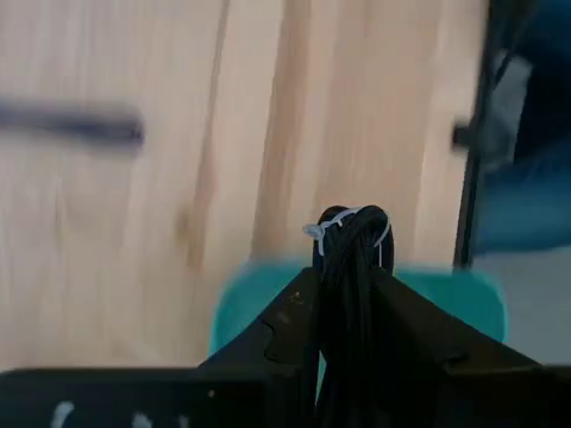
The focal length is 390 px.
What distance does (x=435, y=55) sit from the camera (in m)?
0.36

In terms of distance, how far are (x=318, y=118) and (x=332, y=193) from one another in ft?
0.22

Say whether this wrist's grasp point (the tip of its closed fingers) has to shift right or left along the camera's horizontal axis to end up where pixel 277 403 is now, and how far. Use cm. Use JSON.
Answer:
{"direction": "left", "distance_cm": 1.7}

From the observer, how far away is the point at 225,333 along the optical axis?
0.29m

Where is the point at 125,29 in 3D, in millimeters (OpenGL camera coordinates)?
(-121, 141, -299)

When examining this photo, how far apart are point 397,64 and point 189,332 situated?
0.30 m

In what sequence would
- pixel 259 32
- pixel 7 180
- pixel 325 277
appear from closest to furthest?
1. pixel 325 277
2. pixel 7 180
3. pixel 259 32

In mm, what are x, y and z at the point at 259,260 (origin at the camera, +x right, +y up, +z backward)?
(-21, -40, -329)

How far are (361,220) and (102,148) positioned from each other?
253mm

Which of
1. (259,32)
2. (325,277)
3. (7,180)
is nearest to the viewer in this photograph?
(325,277)

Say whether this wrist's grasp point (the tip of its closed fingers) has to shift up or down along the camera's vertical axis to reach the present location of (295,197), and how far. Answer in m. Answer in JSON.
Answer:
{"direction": "up", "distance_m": 0.034}

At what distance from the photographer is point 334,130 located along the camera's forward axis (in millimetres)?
342

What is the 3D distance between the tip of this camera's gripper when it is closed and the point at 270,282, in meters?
0.21

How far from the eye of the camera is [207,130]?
1.036ft

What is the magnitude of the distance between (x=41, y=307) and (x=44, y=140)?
0.401 feet

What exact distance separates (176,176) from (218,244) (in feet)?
0.21

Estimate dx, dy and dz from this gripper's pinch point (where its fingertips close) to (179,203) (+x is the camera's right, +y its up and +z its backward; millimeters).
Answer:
(-100, 28, -203)

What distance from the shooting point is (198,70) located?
31.3cm

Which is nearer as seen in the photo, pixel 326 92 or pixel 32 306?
pixel 32 306

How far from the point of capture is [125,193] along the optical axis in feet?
0.99

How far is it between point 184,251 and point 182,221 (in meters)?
0.02

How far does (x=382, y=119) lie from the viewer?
0.35m

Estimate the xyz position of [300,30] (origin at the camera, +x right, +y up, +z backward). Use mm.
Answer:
(13, 158, -332)

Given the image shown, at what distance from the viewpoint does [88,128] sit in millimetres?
296

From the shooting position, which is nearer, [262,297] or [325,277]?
[325,277]

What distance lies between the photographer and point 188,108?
0.31 metres

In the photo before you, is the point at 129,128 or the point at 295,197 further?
the point at 295,197
